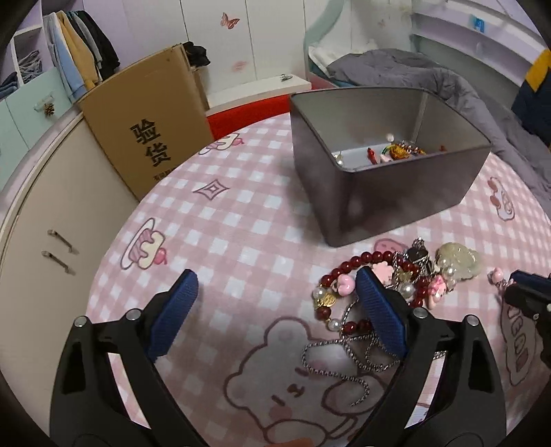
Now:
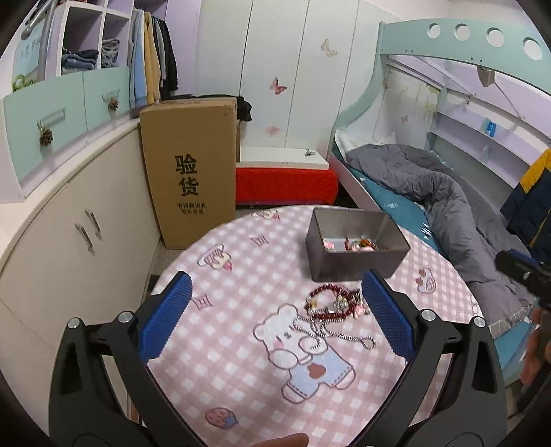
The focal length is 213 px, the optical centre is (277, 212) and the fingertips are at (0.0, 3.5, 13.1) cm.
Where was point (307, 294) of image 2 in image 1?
[316, 282]
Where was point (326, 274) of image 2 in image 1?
[354, 223]
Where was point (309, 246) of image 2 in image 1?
[302, 173]
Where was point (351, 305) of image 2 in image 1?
[421, 285]
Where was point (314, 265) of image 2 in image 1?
[323, 209]
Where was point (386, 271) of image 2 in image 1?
[457, 192]
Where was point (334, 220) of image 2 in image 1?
[335, 113]
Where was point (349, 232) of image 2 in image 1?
[366, 134]
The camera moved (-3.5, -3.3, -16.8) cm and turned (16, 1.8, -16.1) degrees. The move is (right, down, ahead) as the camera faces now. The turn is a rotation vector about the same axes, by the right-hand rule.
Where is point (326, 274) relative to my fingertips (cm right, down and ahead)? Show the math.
Match in image 1: (354, 223)
Lens distortion: too large to triangulate
Depth ≈ 28.2 cm
Right of the camera ≈ 6.9 cm
Down from the camera ≈ 8.7 cm
From the fingertips = (right, down, depth) − fingertips = (6.9, 8.7, 28.2) − (0.0, 3.5, 13.1) = (6.9, 5.2, 15.1) cm
Would closing now pinch that exact spot? no
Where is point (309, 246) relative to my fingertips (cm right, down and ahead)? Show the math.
Match in image 1: (302, 173)
Lens distortion: small
With the camera's turn undone = (302, 173) rotated by (-16, -1.8, 16.1) degrees = (297, 240)
Shift in x = 297 − 309 = -12 px
Pixels from centre = 297 − 277 = 20 px
Depth = (focal length × move right − pixels from centre × move ahead) / shift = (213 × (-3.5) − 20 × (-16.8)) / (-12) = (-745.5 − (-336)) / (-12) = -409.5 / (-12) = 34.1 cm
Right of the camera = (x − centre x) × depth / focal length = (309 − 277) × 34.1 / 213 = 5.1 cm
Down from the camera = (y − centre y) × depth / focal length = (246 − 212) × 34.1 / 213 = 5.4 cm
From the fingertips = (right, down, depth) − fingertips = (5.1, 5.4, 34.1) − (0.0, 3.5, 13.1) = (5.1, 1.9, 21.0) cm
Would closing now pinch that exact spot? no
